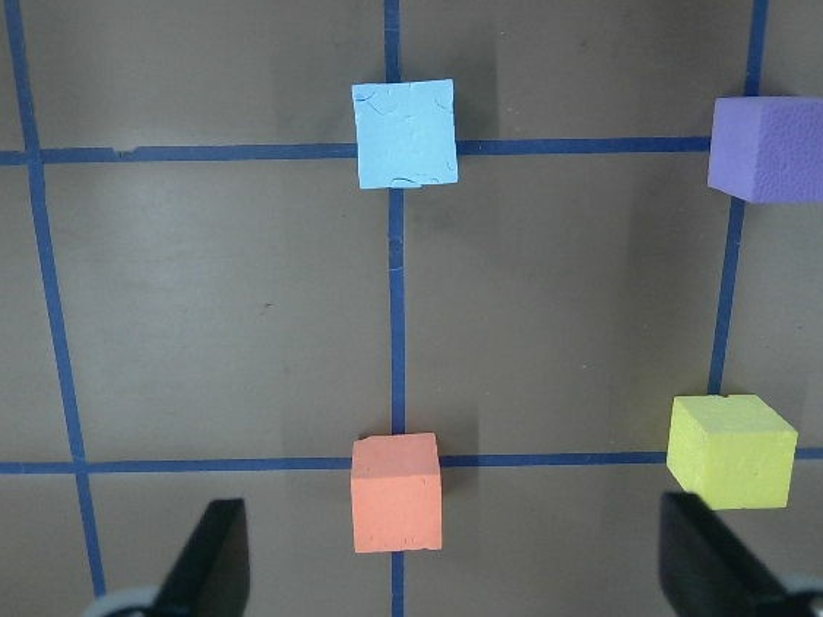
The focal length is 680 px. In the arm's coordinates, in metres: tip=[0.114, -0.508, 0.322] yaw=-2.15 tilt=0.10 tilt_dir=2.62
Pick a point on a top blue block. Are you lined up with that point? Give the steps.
Top blue block: at (404, 120)
Spot straight below the gripper: (414, 253)
Gap right in the image ≈ -0.006 m
Gap up in the image ≈ 0.092 m
Image right, in the arm's axes = (cos(yaw), sin(yaw)) = (cos(-2.15), sin(-2.15)) = (-0.547, -0.837)
Image up, in the arm's axes = (-sin(yaw), cos(yaw)) = (0.837, -0.547)
Move = gap right × image right + gap up × image up = -0.006 × (-0.547, -0.837) + 0.092 × (0.837, -0.547) = (0.080, -0.045) m
Goal = tip + move = (0.114, -0.508) + (0.080, -0.045) = (0.194, -0.553) m
Distance to move = √(0.080² + (-0.045)²) = 0.092 m
Lined up (within 0.02 m)? 0.092 ≥ 0.02, so no
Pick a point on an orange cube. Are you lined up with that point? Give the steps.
Orange cube: at (393, 470)
Spot straight below the gripper: (414, 253)
Gap right in the image ≈ -0.019 m
Gap up in the image ≈ -0.143 m
Image right, in the arm's axes = (cos(yaw), sin(yaw)) = (cos(-2.15), sin(-2.15)) = (-0.547, -0.837)
Image up, in the arm's axes = (-sin(yaw), cos(yaw)) = (0.837, -0.547)
Move = gap right × image right + gap up × image up = -0.019 × (-0.547, -0.837) + (-0.143) × (0.837, -0.547) = (-0.109, 0.094) m
Goal = tip + move = (0.114, -0.508) + (-0.109, 0.094) = (0.005, -0.414) m
Distance to move = √((-0.109)² + 0.094²) = 0.144 m
Lined up (within 0.02 m)? 0.144 ≥ 0.02, so no
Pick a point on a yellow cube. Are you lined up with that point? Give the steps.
Yellow cube: at (733, 448)
Spot straight below the gripper: (414, 253)
Gap right in the image ≈ 0.209 m
Gap up in the image ≈ -0.129 m
Image right, in the arm's axes = (cos(yaw), sin(yaw)) = (cos(-2.15), sin(-2.15)) = (-0.547, -0.837)
Image up, in the arm's axes = (-sin(yaw), cos(yaw)) = (0.837, -0.547)
Move = gap right × image right + gap up × image up = 0.209 × (-0.547, -0.837) + (-0.129) × (0.837, -0.547) = (-0.222, -0.104) m
Goal = tip + move = (0.114, -0.508) + (-0.222, -0.104) = (-0.108, -0.612) m
Distance to move = √((-0.222)² + (-0.104)²) = 0.245 m
Lined up (within 0.02 m)? 0.245 ≥ 0.02, so no
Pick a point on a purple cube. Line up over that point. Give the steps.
Purple cube: at (781, 149)
Spot straight below the gripper: (414, 253)
Gap right in the image ≈ 0.214 m
Gap up in the image ≈ 0.069 m
Image right, in the arm's axes = (cos(yaw), sin(yaw)) = (cos(-2.15), sin(-2.15)) = (-0.547, -0.837)
Image up, in the arm's axes = (-sin(yaw), cos(yaw)) = (0.837, -0.547)
Move = gap right × image right + gap up × image up = 0.214 × (-0.547, -0.837) + 0.069 × (0.837, -0.547) = (-0.059, -0.217) m
Goal = tip + move = (0.114, -0.508) + (-0.059, -0.217) = (0.055, -0.725) m
Distance to move = √((-0.059)² + (-0.217)²) = 0.225 m
Lined up before moving (within 0.02 m)? 0.225 ≥ 0.02, so no
